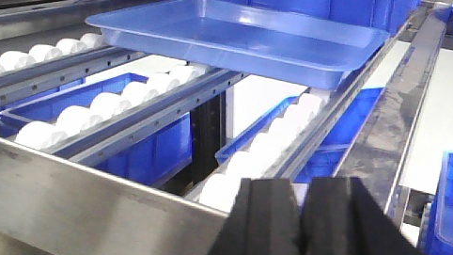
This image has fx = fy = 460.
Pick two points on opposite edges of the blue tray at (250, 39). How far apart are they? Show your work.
Real size ~ 30.9 cm
Opposite edges: (111, 12), (365, 61)
Apparent size = sqrt((365 - 111)**2 + (61 - 12)**2) = 259 px
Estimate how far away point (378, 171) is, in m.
0.31
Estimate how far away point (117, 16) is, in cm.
56.5
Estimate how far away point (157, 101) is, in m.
0.45
